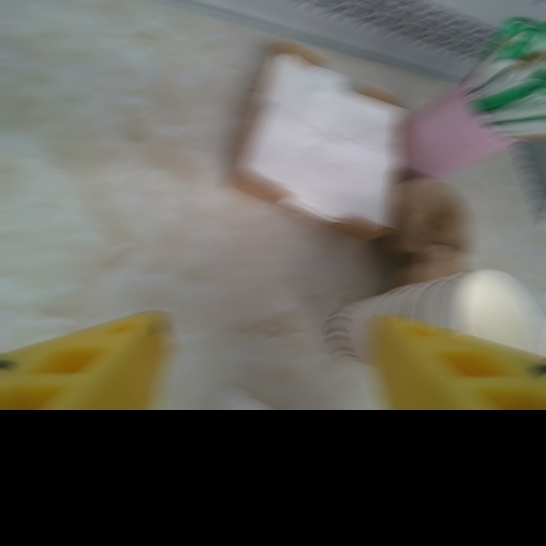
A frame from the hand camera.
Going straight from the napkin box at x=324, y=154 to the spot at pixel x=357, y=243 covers 5.2in.
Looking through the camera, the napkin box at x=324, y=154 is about 16.9in away.
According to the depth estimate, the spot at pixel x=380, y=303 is 12.7in from the camera.
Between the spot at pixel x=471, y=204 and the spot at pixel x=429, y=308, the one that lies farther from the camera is the spot at pixel x=471, y=204.
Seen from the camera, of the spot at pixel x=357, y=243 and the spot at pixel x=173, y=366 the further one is the spot at pixel x=357, y=243.
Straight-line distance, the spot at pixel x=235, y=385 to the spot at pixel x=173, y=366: 2.6in.
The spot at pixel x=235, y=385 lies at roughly 13.5in from the camera.
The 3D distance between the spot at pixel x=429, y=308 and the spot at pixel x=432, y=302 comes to 0.2in.
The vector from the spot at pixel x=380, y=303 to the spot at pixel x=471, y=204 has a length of 14.5in.
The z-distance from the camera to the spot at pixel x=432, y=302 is 10.4in.
